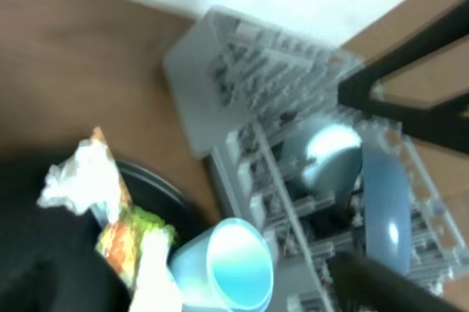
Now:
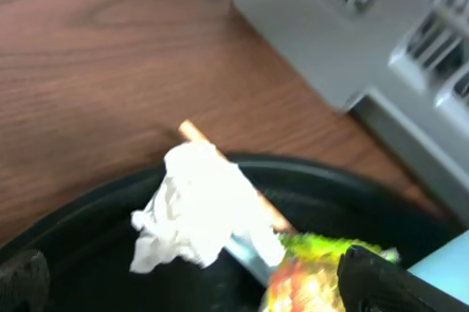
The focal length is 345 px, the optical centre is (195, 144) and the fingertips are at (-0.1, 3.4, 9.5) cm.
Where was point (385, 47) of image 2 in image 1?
[227, 130]
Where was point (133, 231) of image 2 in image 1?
[43, 182]
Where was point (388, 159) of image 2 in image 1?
[211, 193]
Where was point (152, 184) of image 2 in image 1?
[63, 156]
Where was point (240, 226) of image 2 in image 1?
[103, 198]
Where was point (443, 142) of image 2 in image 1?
[236, 194]
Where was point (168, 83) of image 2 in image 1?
[97, 99]
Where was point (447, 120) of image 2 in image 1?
[241, 182]
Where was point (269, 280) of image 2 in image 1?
[105, 227]
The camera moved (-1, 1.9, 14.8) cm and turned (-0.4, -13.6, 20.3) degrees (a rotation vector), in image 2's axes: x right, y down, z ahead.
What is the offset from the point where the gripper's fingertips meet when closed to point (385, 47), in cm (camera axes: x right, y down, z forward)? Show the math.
Match in image 1: (227, 130)
Lens distortion: small
Corrected for the turn = (227, 130) rotated by (0.4, 13.6, -20.3) degrees = (304, 101)
Shift in x = 304 - 385 = -81 px
Pixels from centre = 304 - 195 = 109 px
Depth = (focal length * move right - pixels from centre * move ahead) / shift = (345 * (-1) - 109 * 14.8) / (-81) = (-345 - 1613.2) / (-81) = -1958.2 / (-81) = 24.2 cm
Right of the camera ≈ 13.5 cm
Down from the camera ≈ -6.9 cm
Offset = (right, down, depth) - fingertips = (13.5, -6.9, 24.2) - (-0.1, 3.4, 9.5) = (13.6, -10.3, 14.7) cm
If I closed now, would that point be between the fingertips? no
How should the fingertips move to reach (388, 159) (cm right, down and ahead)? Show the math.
Match in image 1: (211, 193)
Lens distortion: small
Corrected for the turn = (211, 193) rotated by (0.4, 13.6, -20.3) degrees = (310, 169)
Shift in x = 310 - 388 = -78 px
Pixels from centre = 310 - 195 = 115 px
Depth = (focal length * move right - pixels from centre * move ahead) / shift = (345 * (-1) - 115 * 14.8) / (-78) = (-345 - 1702) / (-78) = -2047 / (-78) = 26.2 cm
Right of the camera = (x - centre x) * depth / focal length = (388 - 195) * 26.2 / 345 = 14.7 cm
Down from the camera = (y - centre y) * depth / focal length = (159 - 144) * 26.2 / 345 = 1.1 cm
Offset = (right, down, depth) - fingertips = (14.7, 1.1, 26.2) - (-0.1, 3.4, 9.5) = (14.8, -2.3, 16.7) cm
If I closed now, would that point be between the fingertips? no
